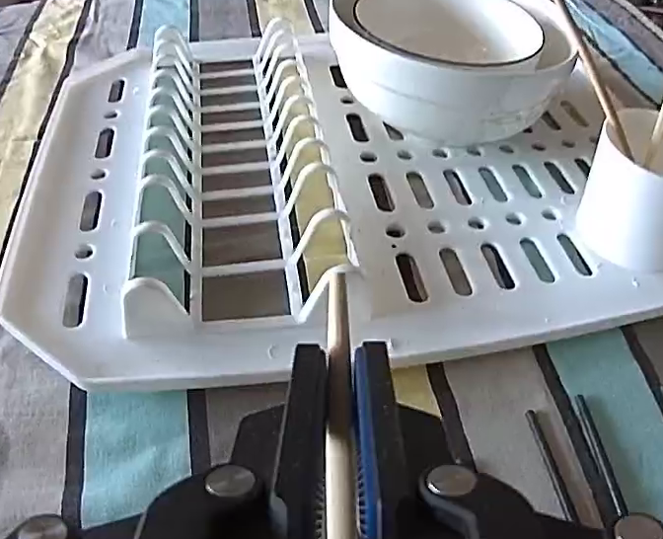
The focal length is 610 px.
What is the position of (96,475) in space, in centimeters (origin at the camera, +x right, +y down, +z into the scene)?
(-9.2, 8.3, 21.8)

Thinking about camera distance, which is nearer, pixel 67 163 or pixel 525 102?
pixel 525 102

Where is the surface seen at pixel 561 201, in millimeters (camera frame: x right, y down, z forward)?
(133, -37, 333)

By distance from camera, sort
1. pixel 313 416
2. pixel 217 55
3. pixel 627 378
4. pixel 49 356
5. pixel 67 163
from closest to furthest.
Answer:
pixel 313 416, pixel 49 356, pixel 627 378, pixel 67 163, pixel 217 55

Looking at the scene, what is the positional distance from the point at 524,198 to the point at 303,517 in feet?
0.95

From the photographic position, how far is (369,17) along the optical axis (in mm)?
347

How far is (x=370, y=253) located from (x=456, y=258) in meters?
0.04

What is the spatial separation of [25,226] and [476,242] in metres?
0.23

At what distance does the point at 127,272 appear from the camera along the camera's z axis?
0.28 m

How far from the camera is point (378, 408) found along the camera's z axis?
9.8 cm

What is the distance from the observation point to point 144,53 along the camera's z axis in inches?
16.48

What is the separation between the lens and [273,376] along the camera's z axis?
0.24 m

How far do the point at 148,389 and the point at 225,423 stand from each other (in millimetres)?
34

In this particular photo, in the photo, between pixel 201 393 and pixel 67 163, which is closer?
pixel 201 393

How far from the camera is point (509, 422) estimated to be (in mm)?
245

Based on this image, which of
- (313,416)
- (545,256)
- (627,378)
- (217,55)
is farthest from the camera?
(217,55)

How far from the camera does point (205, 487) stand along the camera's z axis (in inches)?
3.15

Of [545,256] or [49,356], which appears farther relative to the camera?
[545,256]

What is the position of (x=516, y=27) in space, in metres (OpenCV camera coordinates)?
(0.118, -0.152, 0.351)

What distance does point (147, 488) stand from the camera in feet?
0.71

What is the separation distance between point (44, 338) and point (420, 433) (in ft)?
0.65

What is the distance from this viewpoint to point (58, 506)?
20.5 centimetres

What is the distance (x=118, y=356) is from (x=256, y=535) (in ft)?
0.59
